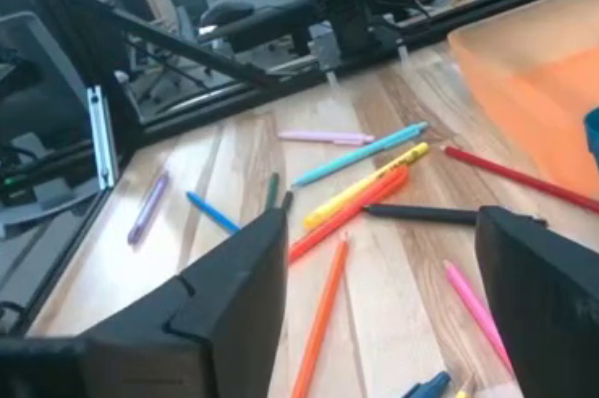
If a cursor that belongs on the yellow stick located at (321, 214) sat on the red pencil located at (457, 154) instead, which way would it be off, right or left?
Answer:
Right
If you're looking at the red pencil located at (457, 154) in the image and want to look at the yellow stick located at (321, 214) next, which way do you shift your gaze, right or left?
Answer:
Left
Measuring in pixels up from the bottom edge of the photo, is the red pencil located at (457, 154) at a greater height than the yellow stick located at (321, 214)?
Answer:
Yes
If the orange pencil located at (327, 295) were packed so it is in the same image column as the pen located at (206, 207), would that mean pushing it left?
Answer:
Yes
To hold on to the pen located at (206, 207) for as long as possible while panning, which way should the camera go, left or right?
Answer:
Left
A rangefinder aimed at the pen located at (206, 207) accidentally measured the orange pencil located at (327, 295) instead. Is the resulting reading for the pen located at (206, 207) too high or too low?
Answer:
Too low
